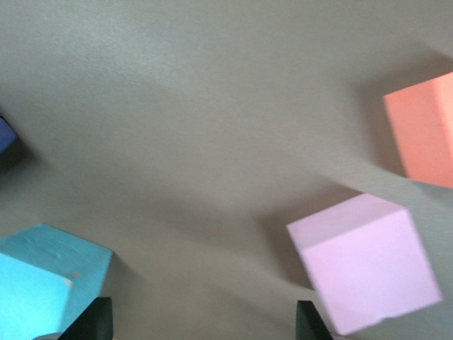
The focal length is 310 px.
**Is the pink block at pixel column 434, row 113's center x pixel coordinate greater than the purple block at pixel column 361, row 249's?**
yes

**As a shutter curtain closes across the frame starting from the right, which is hidden last, the pink block at pixel column 434, row 113 or the purple block at pixel column 361, row 249?**
the purple block

**Tearing strips off a print of this image starting at its bottom, which of the pink block at pixel column 434, row 113 or the light blue block at pixel column 38, row 276 is torn away first?**
the light blue block

**With respect to the light blue block at pixel column 38, row 276, does a leftward slide of the gripper in the camera image move it away from it or toward it?**
toward it

**If the robot grabbed at the view's centre and missed the light blue block at pixel column 38, row 276, which way should the next attempt move, left or right?**
left

